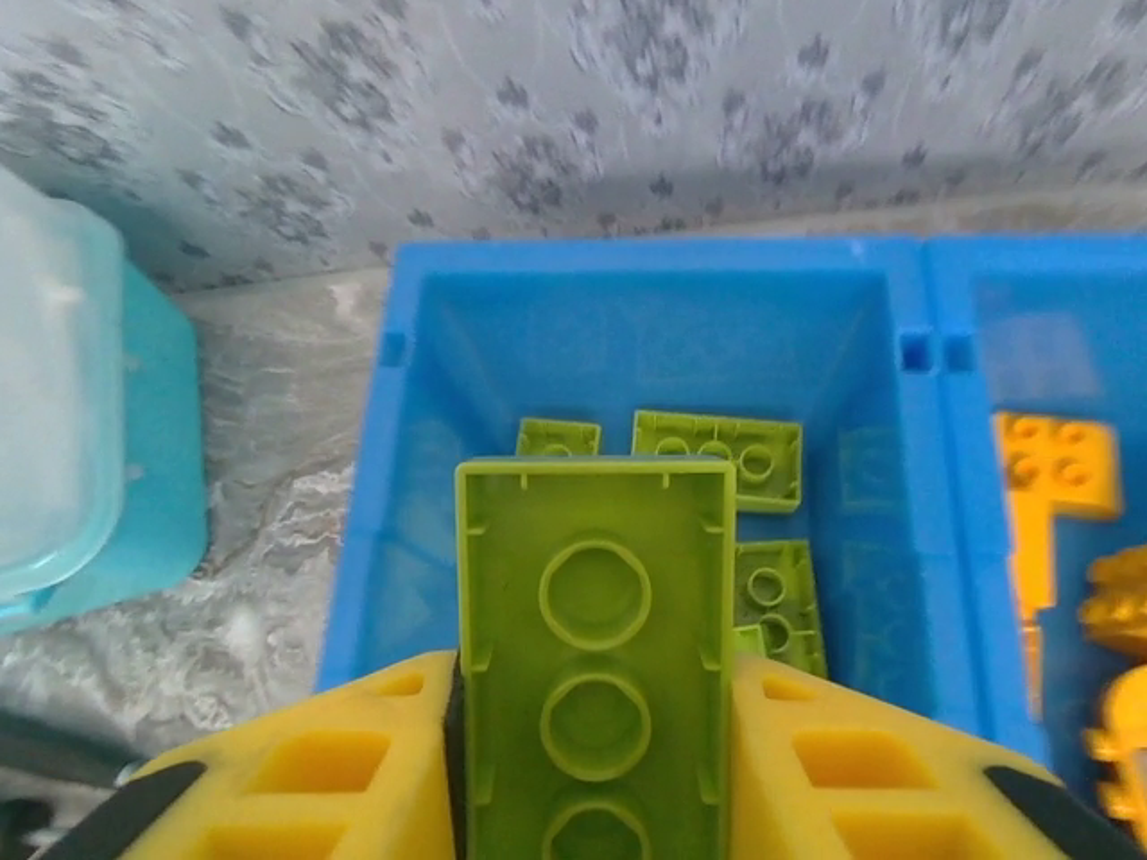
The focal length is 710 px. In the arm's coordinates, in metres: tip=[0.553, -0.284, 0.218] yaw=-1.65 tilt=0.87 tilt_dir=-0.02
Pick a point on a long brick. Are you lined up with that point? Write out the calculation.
Long brick: pixel (597, 590)
Spot straight below the gripper: (592, 695)
Error right in the image ≈ 0.001 m
Error up in the image ≈ 0.011 m
Image right, in the arm's axes = (cos(yaw), sin(yaw)) = (cos(-1.65), sin(-1.65)) = (-0.079, -0.997)
Image up, in the arm's axes = (-sin(yaw), cos(yaw)) = (0.997, -0.079)
Move = error right · image right + error up · image up = 0.001 · (-0.079, -0.997) + 0.011 · (0.997, -0.079) = (0.011, -0.002) m
New position = tip + move = (0.553, -0.284) + (0.011, -0.002) = (0.564, -0.286) m
Length of the move = √(0.011² + (-0.002)²) = 0.011 m
Lined up (within 0.02 m)? 0.011 < 0.02, so yes
